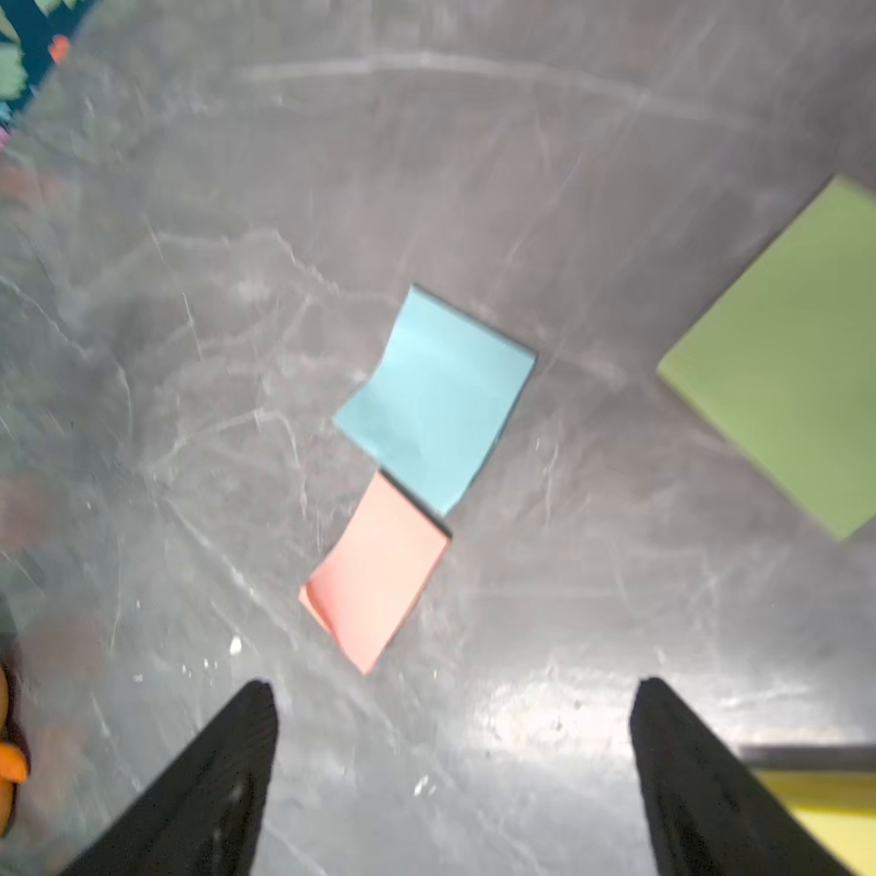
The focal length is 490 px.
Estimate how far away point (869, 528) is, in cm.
15.1
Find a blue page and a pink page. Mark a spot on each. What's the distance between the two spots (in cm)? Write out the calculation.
Blue page: at (429, 412), depth ≈ 23.5 cm
Pink page: at (361, 591), depth ≈ 26.0 cm
Difference across the image ≈ 9.5 cm
Depth difference = 26.0 − 23.5 = 2.5 cm
Straight-line distance = √(difference across the image² + depth difference²) = √(9.5² + 2.5²) = 9.8 cm
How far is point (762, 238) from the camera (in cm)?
16.7
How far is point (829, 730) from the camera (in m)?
0.155
